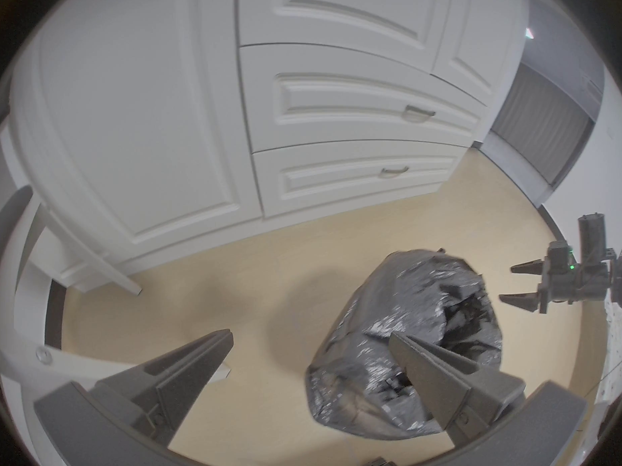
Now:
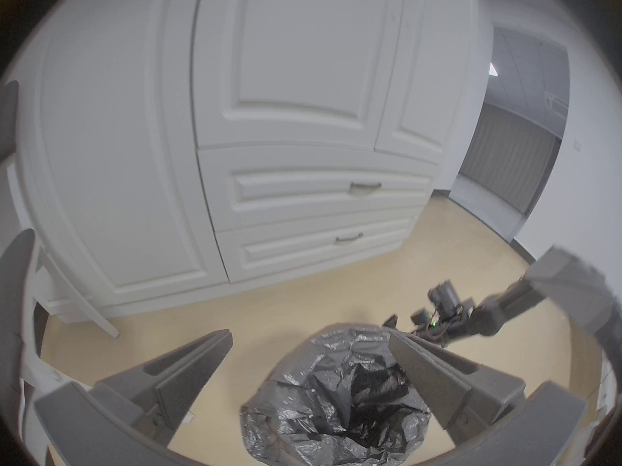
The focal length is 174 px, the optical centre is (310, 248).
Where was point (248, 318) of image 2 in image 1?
[286, 256]
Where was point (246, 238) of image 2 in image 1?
[288, 161]
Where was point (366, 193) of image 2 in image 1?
[419, 121]
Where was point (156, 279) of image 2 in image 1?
[180, 218]
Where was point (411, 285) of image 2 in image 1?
[450, 231]
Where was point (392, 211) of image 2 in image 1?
[439, 147]
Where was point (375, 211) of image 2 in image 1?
[423, 144]
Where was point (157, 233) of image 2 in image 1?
[181, 157]
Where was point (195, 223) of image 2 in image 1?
[229, 141]
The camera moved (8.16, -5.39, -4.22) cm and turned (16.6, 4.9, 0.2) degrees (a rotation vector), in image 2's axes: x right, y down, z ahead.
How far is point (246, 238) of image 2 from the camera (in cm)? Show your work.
In image 1: (288, 161)
Lens distortion: too large to triangulate
Depth by eye ≈ 41.5 cm
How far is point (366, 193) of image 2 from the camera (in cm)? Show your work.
In image 1: (419, 121)
Lens distortion: too large to triangulate
Depth by eye ≈ 47.8 cm
